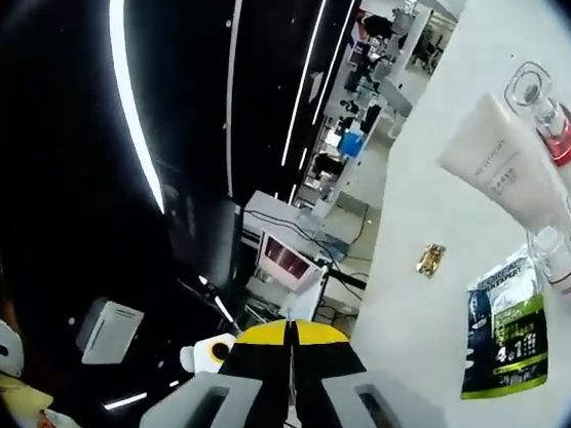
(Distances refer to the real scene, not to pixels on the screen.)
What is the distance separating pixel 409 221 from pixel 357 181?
7.894 feet

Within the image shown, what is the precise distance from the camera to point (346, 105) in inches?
193.99

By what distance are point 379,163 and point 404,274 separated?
232.7cm

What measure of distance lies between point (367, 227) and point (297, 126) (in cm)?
322.9

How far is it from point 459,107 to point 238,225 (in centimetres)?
73.1

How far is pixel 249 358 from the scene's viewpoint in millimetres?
69

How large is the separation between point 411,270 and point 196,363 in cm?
43.2

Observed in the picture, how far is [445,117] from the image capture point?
1.520 ft

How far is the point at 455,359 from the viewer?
16.0 centimetres

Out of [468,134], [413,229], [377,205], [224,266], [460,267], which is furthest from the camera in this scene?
[377,205]

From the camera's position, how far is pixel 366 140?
243.0 centimetres

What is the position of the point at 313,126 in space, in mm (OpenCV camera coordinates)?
(717, -2274, 5296)

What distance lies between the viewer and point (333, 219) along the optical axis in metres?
3.748

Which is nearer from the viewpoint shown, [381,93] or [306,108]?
[381,93]

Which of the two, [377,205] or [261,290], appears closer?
[377,205]

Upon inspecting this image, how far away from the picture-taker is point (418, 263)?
1.250ft

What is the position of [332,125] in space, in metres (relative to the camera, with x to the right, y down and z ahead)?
(1.186, -2.293, 5.200)

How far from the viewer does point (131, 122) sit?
1359mm

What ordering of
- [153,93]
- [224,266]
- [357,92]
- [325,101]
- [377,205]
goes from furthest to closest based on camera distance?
[325,101]
[357,92]
[377,205]
[153,93]
[224,266]

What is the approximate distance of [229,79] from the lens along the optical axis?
2497 millimetres

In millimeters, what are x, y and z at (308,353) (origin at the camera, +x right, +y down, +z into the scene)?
(9, 54, 71)

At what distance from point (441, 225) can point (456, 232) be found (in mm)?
63

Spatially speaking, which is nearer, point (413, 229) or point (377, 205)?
point (413, 229)
